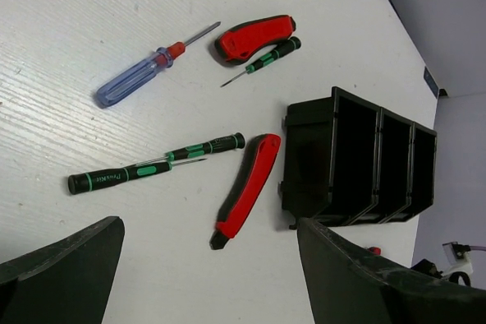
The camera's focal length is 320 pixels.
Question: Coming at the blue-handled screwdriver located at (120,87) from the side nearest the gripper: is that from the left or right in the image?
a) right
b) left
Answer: a)

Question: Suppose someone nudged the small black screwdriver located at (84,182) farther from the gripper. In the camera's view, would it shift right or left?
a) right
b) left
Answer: b)

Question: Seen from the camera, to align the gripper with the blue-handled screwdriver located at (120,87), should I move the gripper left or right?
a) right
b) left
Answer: b)

